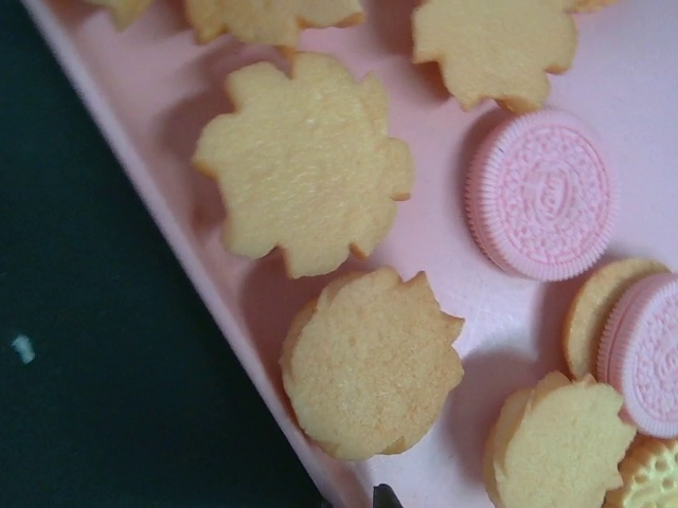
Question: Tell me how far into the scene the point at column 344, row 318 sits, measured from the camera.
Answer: Its depth is about 9.1 cm.

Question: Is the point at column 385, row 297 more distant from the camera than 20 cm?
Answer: no

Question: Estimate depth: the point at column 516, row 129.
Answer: The depth is 10.7 cm.

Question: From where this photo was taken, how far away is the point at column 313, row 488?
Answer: Around 11.1 cm.

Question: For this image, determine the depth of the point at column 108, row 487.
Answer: 9.8 cm, roughly.

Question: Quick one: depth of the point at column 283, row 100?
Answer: 8.8 cm or so.

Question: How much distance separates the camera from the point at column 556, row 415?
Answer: It's about 10.6 cm away.

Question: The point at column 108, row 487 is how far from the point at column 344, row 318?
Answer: About 6.3 cm.

